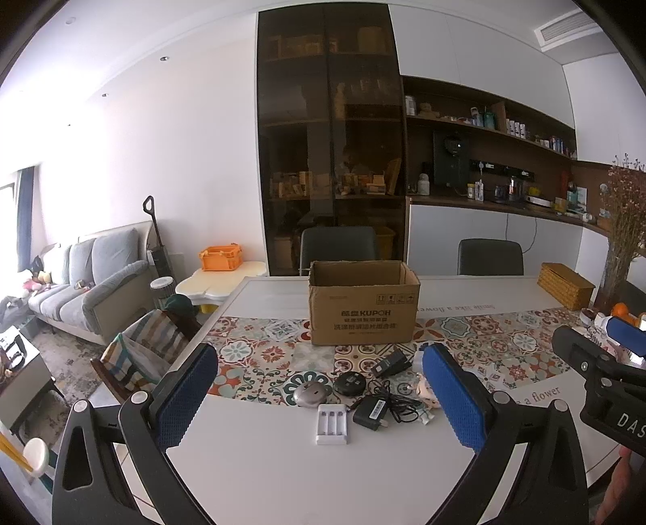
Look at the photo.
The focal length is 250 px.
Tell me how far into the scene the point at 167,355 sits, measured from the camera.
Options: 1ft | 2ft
2ft
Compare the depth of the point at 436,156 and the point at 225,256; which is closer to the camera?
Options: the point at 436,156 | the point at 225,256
the point at 436,156
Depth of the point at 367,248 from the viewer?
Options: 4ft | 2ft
4ft
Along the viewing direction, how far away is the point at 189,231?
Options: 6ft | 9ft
6ft
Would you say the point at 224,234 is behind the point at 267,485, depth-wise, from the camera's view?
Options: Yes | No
Yes
